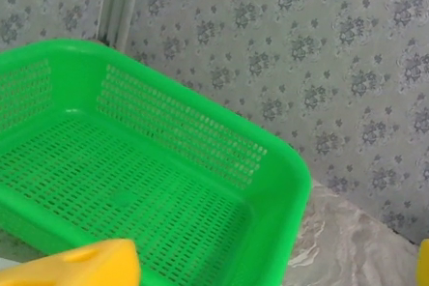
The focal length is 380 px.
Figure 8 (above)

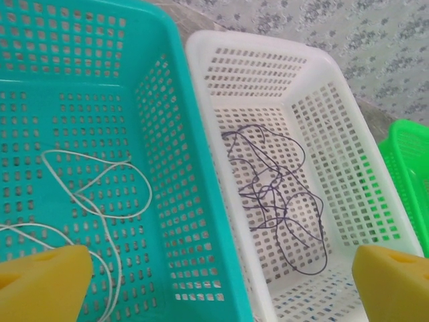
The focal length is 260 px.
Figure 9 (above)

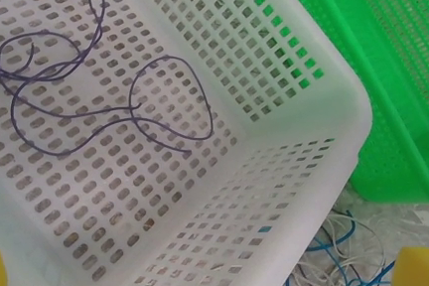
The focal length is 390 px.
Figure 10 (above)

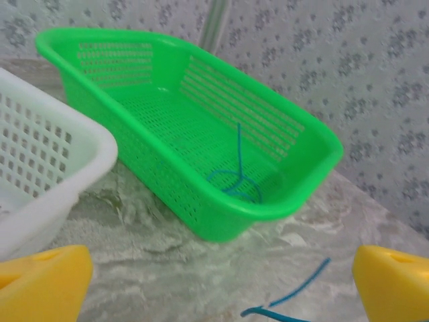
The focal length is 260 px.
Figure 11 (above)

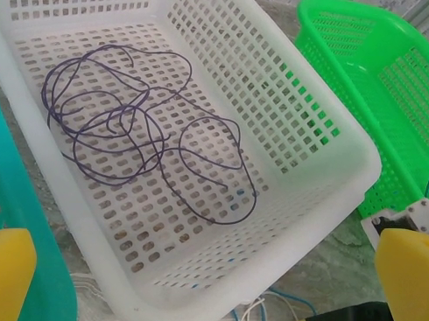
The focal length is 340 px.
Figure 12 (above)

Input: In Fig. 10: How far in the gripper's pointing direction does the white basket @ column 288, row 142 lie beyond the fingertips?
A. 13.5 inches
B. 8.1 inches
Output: B. 8.1 inches
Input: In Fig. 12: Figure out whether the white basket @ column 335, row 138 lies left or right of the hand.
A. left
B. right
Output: B. right
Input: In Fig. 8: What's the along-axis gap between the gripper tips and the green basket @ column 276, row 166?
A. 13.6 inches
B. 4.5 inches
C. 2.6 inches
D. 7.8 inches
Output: A. 13.6 inches
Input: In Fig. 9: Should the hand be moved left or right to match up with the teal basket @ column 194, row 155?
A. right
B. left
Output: B. left
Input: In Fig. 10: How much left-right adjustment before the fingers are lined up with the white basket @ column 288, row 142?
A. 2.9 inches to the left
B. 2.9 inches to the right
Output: B. 2.9 inches to the right
